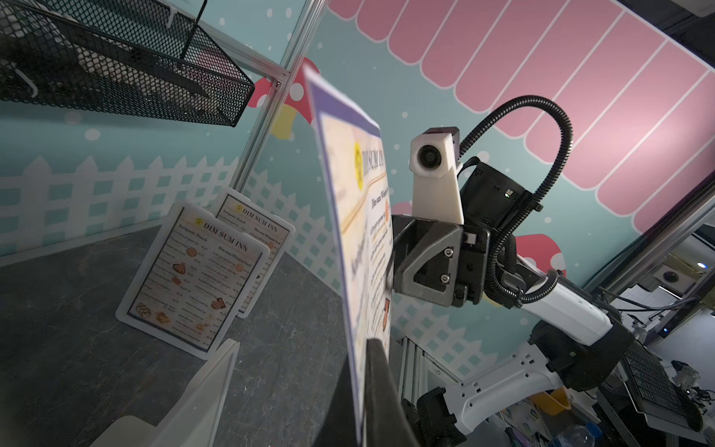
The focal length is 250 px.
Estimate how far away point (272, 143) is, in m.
0.802
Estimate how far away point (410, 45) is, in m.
0.646
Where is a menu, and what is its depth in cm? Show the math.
Pixel: (187, 292)
Edge pixels: (162, 339), (224, 223)
Apparent size = sqrt((224 - 162)^2 + (339 - 223)^2) = 132 px
True size: about 22.0 cm
Depth = focal length * true size / apparent size = 250 * 22.0 / 132 = 41.7 cm
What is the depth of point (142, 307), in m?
0.418
